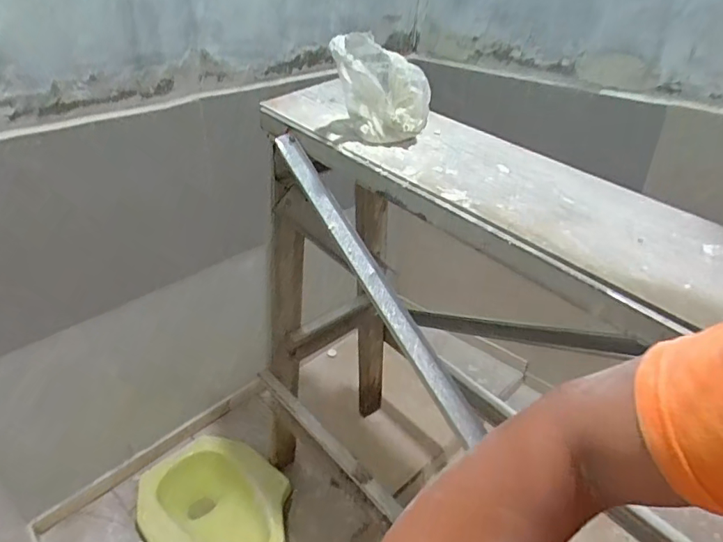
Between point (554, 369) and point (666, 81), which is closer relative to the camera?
point (666, 81)

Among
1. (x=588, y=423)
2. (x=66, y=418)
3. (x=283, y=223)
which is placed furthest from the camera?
(x=66, y=418)

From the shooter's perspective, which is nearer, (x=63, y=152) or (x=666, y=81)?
(x=63, y=152)

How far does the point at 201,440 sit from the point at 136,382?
10.78 inches

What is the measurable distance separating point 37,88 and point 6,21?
0.124 metres

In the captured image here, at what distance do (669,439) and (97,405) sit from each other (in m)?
1.493

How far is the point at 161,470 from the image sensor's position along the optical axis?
1524 mm

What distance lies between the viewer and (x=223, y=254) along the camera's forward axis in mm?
1536

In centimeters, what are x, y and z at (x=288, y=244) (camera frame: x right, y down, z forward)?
(-15.1, -5.4, 105.8)

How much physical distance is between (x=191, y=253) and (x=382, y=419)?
31.70 inches

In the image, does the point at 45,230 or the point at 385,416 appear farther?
the point at 385,416

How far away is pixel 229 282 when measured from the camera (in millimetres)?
1542

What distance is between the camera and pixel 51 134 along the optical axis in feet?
3.594

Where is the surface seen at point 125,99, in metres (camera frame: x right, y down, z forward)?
(-0.545, -0.395, 1.181)

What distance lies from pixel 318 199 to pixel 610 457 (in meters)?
0.617

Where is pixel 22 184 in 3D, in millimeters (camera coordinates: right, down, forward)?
(-745, -191, 1124)

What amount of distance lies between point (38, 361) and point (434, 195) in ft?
3.795

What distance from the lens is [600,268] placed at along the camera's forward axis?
0.560m

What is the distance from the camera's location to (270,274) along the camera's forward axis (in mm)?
1098

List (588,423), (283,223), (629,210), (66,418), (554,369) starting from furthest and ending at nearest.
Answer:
1. (554,369)
2. (66,418)
3. (283,223)
4. (629,210)
5. (588,423)

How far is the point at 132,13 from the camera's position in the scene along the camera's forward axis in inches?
42.60

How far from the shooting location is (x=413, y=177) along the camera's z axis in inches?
28.27

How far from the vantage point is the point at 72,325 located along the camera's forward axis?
4.420 feet
